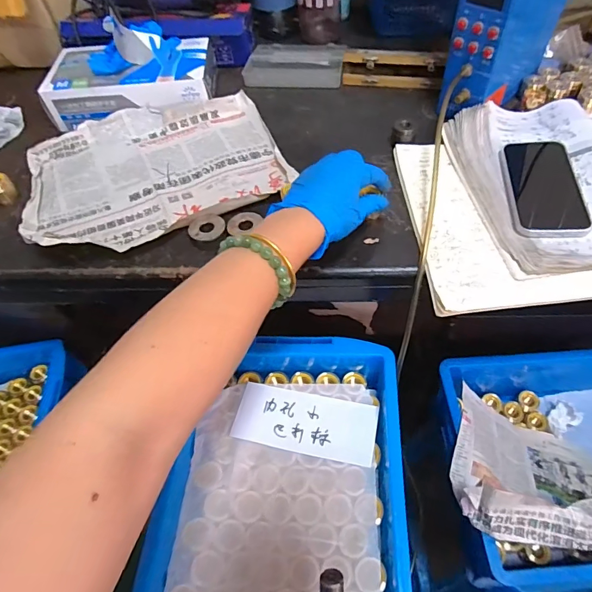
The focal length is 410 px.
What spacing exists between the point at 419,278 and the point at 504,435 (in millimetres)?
297

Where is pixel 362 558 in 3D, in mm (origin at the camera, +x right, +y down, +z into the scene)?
(67, 255, 401)

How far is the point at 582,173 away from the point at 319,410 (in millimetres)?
412

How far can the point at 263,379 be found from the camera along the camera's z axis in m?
0.524

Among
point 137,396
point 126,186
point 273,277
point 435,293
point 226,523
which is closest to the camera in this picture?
point 137,396

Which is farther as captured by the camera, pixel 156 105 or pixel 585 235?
pixel 156 105

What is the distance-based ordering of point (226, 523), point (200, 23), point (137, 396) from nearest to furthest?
point (137, 396) → point (226, 523) → point (200, 23)

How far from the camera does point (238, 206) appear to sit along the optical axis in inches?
19.28

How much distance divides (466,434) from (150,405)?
1.346 ft

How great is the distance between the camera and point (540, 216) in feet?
2.686

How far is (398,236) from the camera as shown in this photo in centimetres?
44.9

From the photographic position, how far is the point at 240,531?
1.420 ft

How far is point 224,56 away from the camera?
0.687 m

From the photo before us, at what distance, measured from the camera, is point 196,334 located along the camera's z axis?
0.255m

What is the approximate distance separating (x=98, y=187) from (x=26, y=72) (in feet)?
1.316

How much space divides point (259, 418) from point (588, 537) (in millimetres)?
363

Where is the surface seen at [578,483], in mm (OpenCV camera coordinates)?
(378, 250, 526)

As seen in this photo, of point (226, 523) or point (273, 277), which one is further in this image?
point (226, 523)

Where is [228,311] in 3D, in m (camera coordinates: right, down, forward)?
(-0.042, 0.010, 0.272)

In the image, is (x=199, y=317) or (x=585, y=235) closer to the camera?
(x=199, y=317)

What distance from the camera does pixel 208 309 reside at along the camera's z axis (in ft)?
0.875

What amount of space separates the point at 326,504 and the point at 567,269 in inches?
13.50

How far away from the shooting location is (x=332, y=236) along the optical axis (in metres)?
0.364
